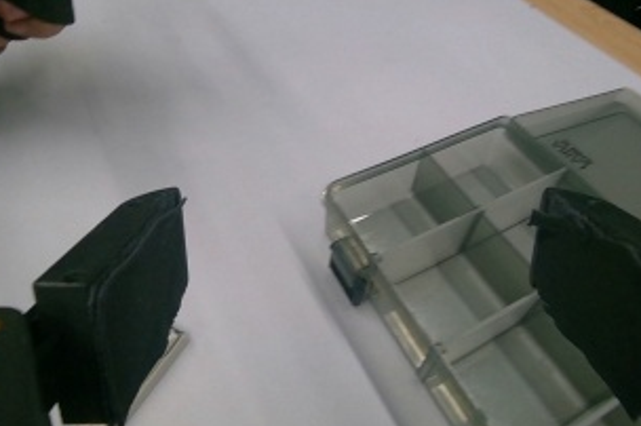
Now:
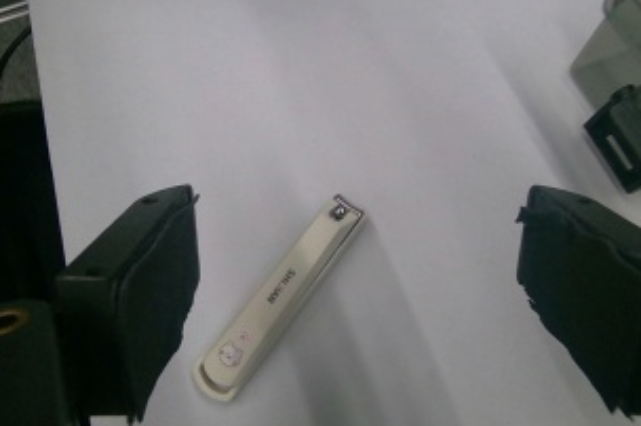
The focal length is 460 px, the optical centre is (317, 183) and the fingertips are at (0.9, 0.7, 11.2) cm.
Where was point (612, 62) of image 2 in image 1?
[332, 226]
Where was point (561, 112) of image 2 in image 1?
[320, 258]
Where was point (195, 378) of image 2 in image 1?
out of view
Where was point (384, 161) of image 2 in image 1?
[203, 297]
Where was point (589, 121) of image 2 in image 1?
[329, 262]
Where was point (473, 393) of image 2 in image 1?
out of view
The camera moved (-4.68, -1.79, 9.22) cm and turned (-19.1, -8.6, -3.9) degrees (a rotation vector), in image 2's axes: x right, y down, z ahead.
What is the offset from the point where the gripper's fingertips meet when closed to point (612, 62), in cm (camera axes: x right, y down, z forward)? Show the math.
In image 1: (332, 226)
Lens distortion: small
With the camera's turn undone = (332, 226) rotated by (19.1, 8.6, 3.9) degrees = (406, 73)
Shift in x = 406 - 612 = -206 px
Pixels from centre = 406 - 317 = 89 px
Depth = (focal length · move right - pixels from centre · move ahead) / shift = (460 · (-4.68) - 89 · 9.22) / (-206) = (-2152.8 - 820.58) / (-206) = -2973.38 / (-206) = 14.4 cm
Right of the camera = (x - centre x) · depth / focal length = (612 - 317) · 14.4 / 460 = 9.2 cm
Down from the camera = (y - centre y) · depth / focal length = (62 - 183) · 14.4 / 460 = -3.8 cm
From the fingertips = (right, down, depth) - fingertips = (9.2, -3.8, 14.4) - (0.9, 0.7, 11.2) = (8.3, -4.5, 3.2) cm
Between the fingers? no
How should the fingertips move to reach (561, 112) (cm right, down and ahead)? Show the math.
In image 1: (320, 258)
Lens distortion: small
With the camera's turn undone = (320, 258) rotated by (19.1, 8.6, 3.9) degrees = (390, 105)
Shift in x = 390 - 561 = -171 px
Pixels from centre = 390 - 317 = 73 px
Depth = (focal length · move right - pixels from centre · move ahead) / shift = (460 · (-4.68) - 73 · 9.22) / (-171) = (-2152.8 - 673.06) / (-171) = -2825.86 / (-171) = 16.5 cm
Right of the camera = (x - centre x) · depth / focal length = (561 - 317) · 16.5 / 460 = 8.8 cm
Down from the camera = (y - centre y) · depth / focal length = (112 - 183) · 16.5 / 460 = -2.5 cm
From the fingertips = (right, down, depth) - fingertips = (8.8, -2.5, 16.5) - (0.9, 0.7, 11.2) = (7.9, -3.2, 5.3) cm
Between the fingers? no
